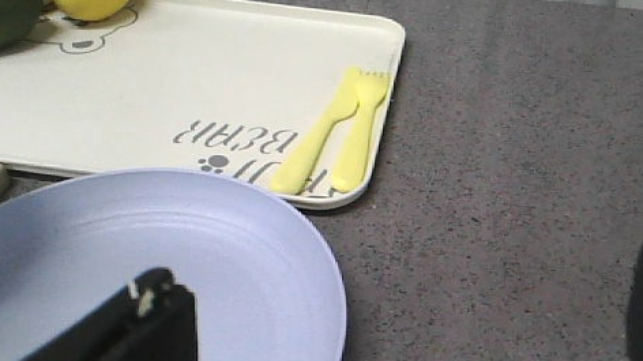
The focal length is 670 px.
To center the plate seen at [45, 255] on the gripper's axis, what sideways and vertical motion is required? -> 0.202 meters left, 0.132 meters down
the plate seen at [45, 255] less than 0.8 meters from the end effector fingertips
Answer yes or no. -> yes
